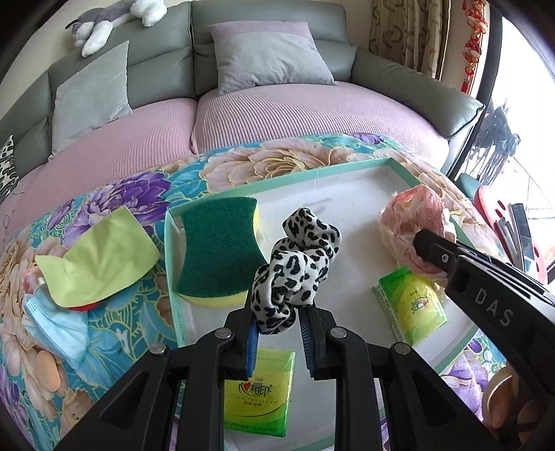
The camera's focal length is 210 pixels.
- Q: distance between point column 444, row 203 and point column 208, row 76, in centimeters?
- approximately 87.9 centimeters
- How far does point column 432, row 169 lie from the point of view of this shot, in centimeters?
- approximately 29.4 centimeters
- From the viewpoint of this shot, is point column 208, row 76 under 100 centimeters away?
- yes
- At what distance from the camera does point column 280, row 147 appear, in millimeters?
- approximately 316 millimeters
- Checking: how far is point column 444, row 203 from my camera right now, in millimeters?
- approximately 233 millimeters
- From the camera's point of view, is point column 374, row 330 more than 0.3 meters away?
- no
